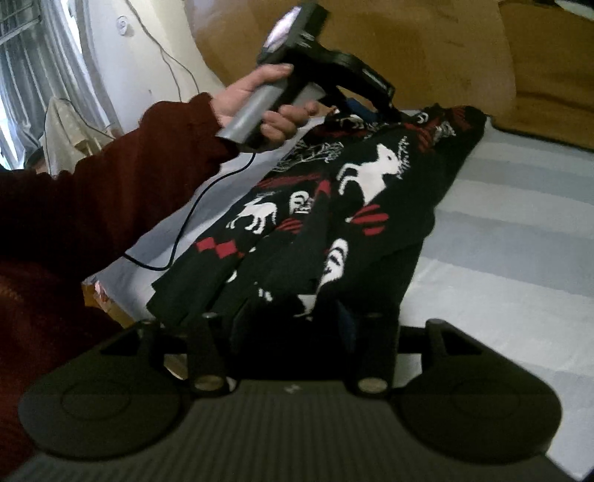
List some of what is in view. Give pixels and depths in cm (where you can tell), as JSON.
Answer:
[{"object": "smooth grey-striped sheet", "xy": [520, 230], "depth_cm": 19.2}, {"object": "soft black garment", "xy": [356, 193]}]

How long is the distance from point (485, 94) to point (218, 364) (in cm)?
51.5

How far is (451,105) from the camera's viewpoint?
0.388m

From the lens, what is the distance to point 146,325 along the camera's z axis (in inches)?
3.18

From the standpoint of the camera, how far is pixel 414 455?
0.113 ft

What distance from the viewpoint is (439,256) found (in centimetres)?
21.1

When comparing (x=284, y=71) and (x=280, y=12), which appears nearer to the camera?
(x=284, y=71)

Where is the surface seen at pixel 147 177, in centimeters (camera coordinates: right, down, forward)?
(-14.9, -6.7, 25.4)

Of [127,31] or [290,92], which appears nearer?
[290,92]

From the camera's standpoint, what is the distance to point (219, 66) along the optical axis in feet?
2.109

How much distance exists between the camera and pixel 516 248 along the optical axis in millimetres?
181

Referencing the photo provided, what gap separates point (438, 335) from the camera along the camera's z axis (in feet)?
0.247

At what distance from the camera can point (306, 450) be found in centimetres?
3.9

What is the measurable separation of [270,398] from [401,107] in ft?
1.788

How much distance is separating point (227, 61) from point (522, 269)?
776 mm

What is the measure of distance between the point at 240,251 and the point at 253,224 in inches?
1.25

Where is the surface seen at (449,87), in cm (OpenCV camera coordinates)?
(27.4, -27.0, 36.9)

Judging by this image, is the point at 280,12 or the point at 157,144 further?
the point at 280,12
